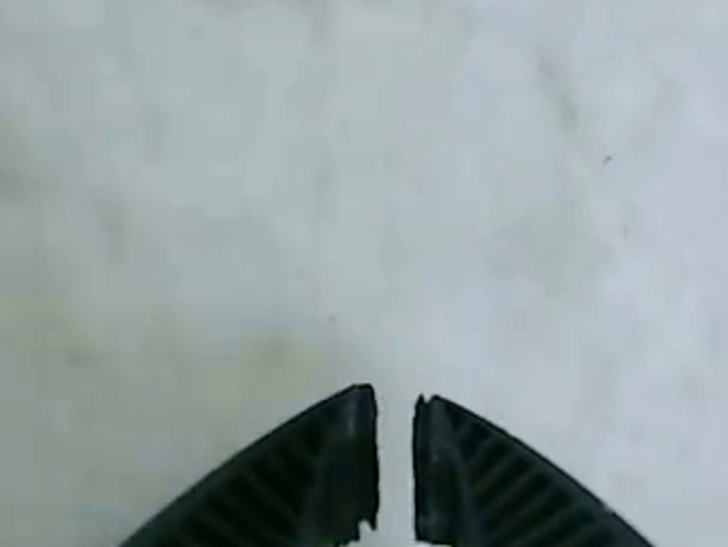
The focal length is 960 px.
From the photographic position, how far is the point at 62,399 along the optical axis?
143mm

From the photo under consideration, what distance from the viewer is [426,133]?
15.1 cm

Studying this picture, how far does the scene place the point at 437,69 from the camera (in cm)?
15.3

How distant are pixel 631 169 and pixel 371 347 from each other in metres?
0.051

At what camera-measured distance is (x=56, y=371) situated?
5.66 inches

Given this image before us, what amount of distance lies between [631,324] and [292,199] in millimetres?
56

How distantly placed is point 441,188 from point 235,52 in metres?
0.038

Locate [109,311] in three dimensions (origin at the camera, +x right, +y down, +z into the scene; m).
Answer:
(-0.037, 0.006, 0.146)

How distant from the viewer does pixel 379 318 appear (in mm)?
146

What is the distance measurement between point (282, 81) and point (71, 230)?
3.9 cm

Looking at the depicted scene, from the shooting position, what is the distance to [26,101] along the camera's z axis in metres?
0.150

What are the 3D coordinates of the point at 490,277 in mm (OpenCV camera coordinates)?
(20, 1, 147)

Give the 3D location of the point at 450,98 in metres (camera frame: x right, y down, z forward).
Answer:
(0.014, -0.028, 0.152)

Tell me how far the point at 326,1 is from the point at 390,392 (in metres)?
0.062

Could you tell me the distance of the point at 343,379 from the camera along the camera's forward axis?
14.4 cm

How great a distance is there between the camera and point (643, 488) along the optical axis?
14.1 cm

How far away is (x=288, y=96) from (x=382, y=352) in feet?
0.139

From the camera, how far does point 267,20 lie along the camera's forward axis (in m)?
0.153
